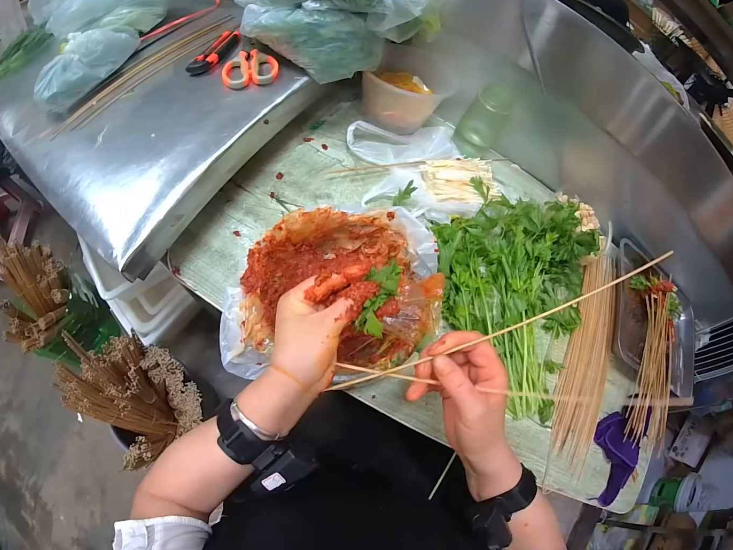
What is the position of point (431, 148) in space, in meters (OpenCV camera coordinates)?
(0.112, -0.217, 0.530)

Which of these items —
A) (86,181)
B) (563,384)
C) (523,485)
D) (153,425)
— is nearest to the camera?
(523,485)

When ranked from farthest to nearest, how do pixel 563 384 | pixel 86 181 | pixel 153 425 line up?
pixel 153 425 > pixel 563 384 > pixel 86 181

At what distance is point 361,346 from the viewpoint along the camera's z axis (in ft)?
1.308

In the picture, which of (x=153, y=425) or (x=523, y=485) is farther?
(x=153, y=425)

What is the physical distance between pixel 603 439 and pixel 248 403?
56.9 cm

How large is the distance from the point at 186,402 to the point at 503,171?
75.2 centimetres

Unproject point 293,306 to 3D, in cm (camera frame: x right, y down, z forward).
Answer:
(-6.4, 2.7, 28.1)

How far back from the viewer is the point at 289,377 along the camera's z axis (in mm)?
262

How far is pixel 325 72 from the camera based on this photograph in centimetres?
41.4

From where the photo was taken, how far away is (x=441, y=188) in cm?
48.7

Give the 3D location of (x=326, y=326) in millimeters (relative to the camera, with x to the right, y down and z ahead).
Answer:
(-34, 43, 273)

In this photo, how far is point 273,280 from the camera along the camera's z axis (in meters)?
0.372

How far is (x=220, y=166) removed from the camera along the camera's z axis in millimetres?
363

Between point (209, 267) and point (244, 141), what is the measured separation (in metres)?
0.175

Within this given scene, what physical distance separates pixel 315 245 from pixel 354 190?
13.2 centimetres

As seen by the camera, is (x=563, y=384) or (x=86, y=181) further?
(x=563, y=384)

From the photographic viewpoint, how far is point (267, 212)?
0.456 metres

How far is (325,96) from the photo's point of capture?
1.857 feet

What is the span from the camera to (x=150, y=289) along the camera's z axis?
0.706m

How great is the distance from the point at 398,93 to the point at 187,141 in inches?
12.95

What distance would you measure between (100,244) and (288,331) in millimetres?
237
